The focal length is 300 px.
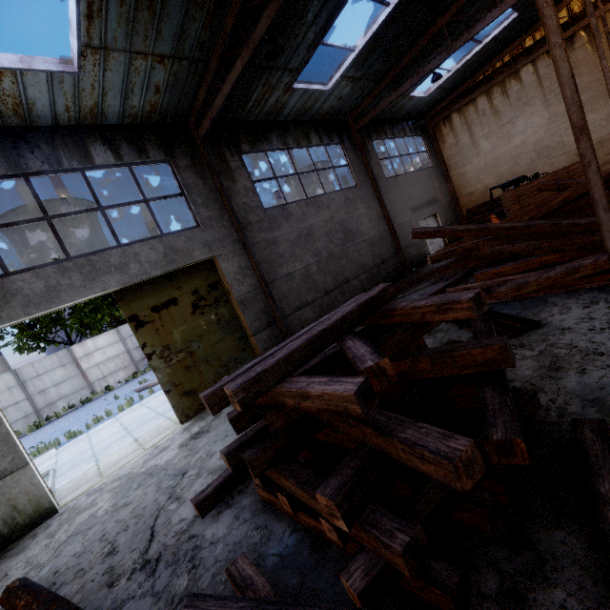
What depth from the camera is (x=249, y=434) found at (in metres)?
4.02

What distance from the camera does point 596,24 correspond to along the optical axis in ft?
26.8

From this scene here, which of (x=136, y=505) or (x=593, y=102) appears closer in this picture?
(x=136, y=505)

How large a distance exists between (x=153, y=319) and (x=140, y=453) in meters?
3.27

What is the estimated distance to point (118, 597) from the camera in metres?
3.53

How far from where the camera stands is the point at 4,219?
7856 cm

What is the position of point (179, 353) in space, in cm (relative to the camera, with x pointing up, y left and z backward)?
(-131, 341, -830)

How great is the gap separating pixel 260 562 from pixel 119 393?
58.4ft

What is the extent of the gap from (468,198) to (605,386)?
1882cm

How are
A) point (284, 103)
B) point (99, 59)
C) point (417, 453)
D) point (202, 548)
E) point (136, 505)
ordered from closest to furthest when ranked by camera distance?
1. point (417, 453)
2. point (202, 548)
3. point (136, 505)
4. point (99, 59)
5. point (284, 103)

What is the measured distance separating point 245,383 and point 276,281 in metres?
7.54

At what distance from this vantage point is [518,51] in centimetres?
1520

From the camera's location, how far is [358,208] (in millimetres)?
13680

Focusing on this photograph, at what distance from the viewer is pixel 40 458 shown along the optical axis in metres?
10.9

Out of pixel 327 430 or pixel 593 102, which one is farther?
pixel 593 102

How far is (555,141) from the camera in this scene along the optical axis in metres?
15.6

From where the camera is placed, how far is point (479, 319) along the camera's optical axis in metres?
4.45

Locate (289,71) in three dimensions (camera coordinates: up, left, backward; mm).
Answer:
(7121, 481, -9320)

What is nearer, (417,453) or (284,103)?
(417,453)

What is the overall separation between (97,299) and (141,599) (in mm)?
25136

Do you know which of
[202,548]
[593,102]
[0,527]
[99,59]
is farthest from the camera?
[593,102]

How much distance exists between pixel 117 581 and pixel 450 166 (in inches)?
899

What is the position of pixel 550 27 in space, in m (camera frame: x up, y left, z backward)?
(3.17, -2.80, -3.48)
